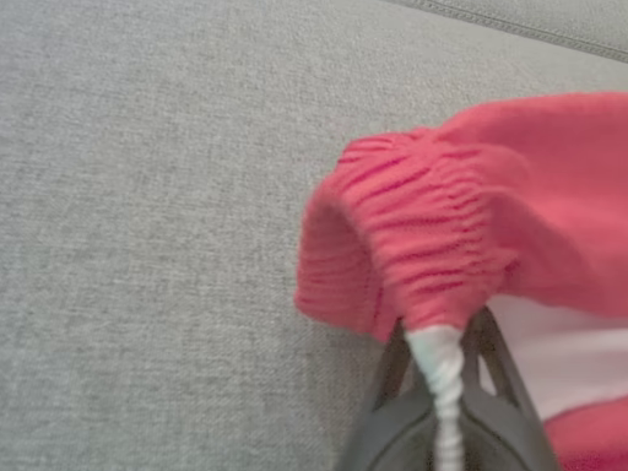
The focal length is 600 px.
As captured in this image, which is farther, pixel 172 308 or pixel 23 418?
pixel 172 308

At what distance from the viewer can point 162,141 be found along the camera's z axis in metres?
0.190

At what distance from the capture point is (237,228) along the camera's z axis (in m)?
0.168

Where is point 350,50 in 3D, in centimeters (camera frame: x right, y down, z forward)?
(1.7, -8.1, 27.0)

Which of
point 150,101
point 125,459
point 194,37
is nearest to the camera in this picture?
point 125,459

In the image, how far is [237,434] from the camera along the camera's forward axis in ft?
0.413

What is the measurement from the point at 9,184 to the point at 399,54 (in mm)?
173

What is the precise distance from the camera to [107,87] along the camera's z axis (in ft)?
0.680

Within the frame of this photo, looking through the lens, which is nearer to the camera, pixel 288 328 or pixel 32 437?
pixel 32 437

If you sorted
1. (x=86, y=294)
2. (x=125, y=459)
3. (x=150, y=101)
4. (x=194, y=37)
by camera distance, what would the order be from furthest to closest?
(x=194, y=37) → (x=150, y=101) → (x=86, y=294) → (x=125, y=459)

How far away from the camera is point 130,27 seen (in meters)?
0.243

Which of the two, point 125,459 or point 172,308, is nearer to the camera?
point 125,459

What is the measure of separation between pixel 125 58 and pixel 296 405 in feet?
0.478

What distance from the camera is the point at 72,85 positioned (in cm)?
20.5

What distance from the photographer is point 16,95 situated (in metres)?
0.196

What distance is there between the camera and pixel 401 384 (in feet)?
0.274

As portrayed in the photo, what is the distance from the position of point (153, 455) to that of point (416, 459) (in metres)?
0.067

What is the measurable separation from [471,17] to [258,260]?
0.455 meters

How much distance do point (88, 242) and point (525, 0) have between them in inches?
20.49

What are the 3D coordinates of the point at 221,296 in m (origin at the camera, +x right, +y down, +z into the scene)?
(-0.021, 0.015, 0.150)

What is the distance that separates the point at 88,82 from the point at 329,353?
12.3 centimetres

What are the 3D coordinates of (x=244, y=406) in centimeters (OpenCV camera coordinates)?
(-1.4, 3.6, 13.1)

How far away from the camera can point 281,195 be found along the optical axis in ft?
0.595
